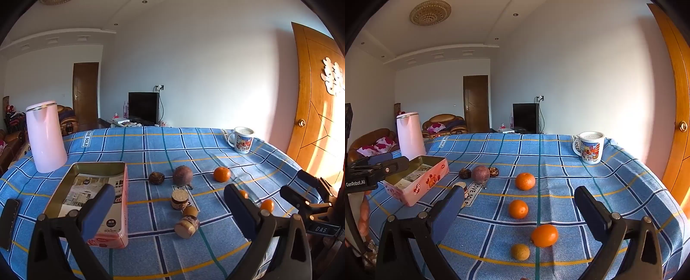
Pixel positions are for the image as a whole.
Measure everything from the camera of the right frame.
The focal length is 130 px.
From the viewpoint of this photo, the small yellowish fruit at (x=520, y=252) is 5.3 inches away.
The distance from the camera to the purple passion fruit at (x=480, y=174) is 12.0 inches.
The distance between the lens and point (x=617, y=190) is 9.8 inches.
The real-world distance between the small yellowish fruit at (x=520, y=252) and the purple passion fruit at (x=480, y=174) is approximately 8.2 inches.
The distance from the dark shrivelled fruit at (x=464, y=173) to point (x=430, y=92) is 174.0 inches.
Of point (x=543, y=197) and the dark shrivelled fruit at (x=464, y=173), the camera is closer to point (x=543, y=197).
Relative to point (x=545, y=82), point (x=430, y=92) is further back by 64.6 inches.
